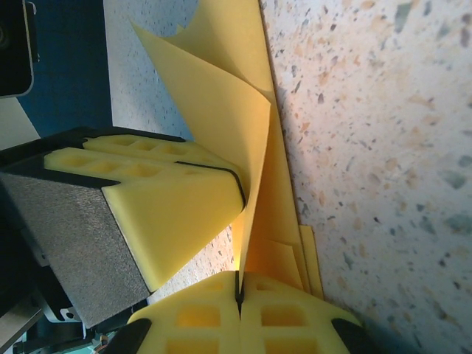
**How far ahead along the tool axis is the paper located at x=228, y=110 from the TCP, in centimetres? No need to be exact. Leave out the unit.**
3

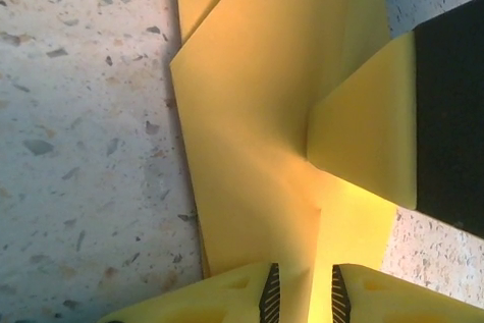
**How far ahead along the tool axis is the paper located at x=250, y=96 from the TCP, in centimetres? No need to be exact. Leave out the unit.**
3

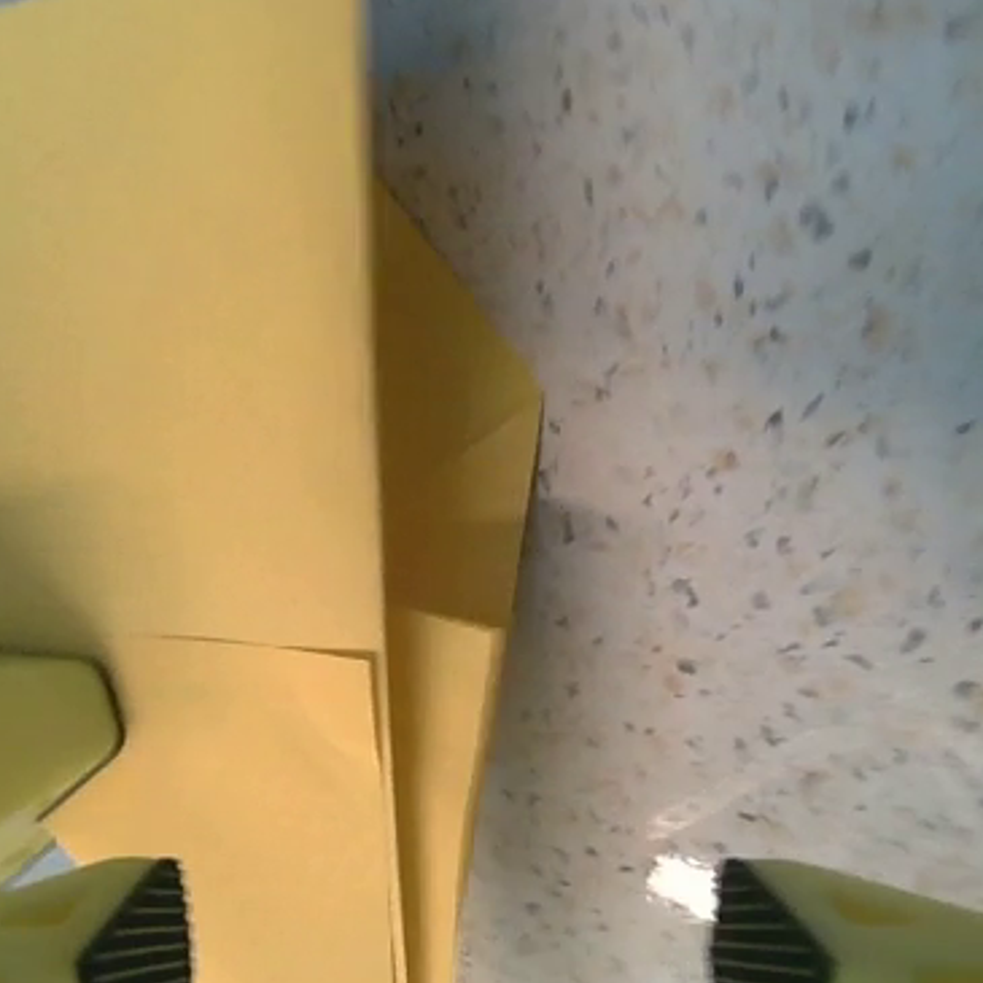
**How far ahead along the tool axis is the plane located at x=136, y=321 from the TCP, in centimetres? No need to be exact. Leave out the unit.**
8

